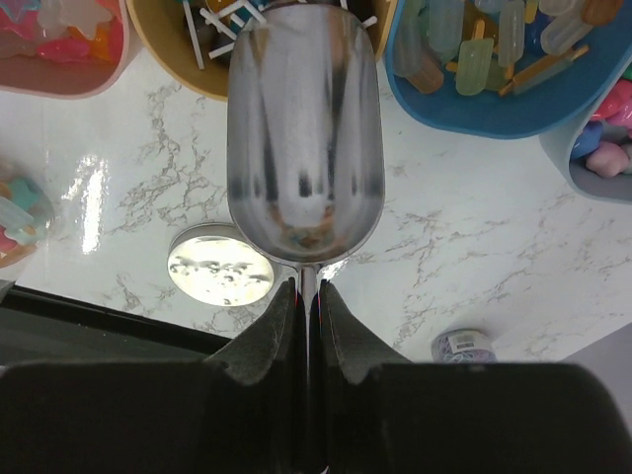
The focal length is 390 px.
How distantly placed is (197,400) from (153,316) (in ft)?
1.200

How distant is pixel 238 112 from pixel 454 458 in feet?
0.344

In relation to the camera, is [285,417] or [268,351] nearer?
[285,417]

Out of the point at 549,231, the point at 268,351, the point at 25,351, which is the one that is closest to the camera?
the point at 268,351

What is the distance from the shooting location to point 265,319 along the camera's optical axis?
0.102 metres

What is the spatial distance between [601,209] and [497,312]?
12.9 centimetres

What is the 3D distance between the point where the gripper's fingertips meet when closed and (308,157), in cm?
6.1

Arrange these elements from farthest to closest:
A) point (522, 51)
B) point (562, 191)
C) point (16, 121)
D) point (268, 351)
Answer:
point (562, 191) → point (16, 121) → point (522, 51) → point (268, 351)

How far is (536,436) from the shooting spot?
29mm

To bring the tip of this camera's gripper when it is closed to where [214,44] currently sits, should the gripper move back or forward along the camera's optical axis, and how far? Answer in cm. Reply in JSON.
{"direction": "forward", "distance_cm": 3.1}

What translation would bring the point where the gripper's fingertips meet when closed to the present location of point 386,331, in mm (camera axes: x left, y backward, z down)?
(-73, -232, 71)

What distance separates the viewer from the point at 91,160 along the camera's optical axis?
0.801ft

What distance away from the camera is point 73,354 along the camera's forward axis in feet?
1.320

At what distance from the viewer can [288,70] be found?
10.6cm

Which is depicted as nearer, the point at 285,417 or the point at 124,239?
the point at 285,417

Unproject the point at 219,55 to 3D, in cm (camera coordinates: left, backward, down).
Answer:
(4.4, -18.0, -8.5)

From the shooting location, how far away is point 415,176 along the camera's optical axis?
0.254 metres

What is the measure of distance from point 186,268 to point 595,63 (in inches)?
10.94

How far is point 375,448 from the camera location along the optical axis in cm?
3.3

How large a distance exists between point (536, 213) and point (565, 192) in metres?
0.023

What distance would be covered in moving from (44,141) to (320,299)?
21.9 centimetres

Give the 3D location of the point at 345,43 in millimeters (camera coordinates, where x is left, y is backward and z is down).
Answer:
(-9, -109, -55)

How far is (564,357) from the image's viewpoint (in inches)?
16.54

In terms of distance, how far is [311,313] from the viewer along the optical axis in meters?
0.110

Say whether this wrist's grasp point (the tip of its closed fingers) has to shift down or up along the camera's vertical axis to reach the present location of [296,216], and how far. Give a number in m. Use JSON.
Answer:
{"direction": "up", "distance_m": 0.027}

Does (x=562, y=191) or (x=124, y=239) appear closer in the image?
(x=562, y=191)

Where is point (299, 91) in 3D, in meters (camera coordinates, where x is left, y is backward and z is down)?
(0.004, -0.106, -0.040)
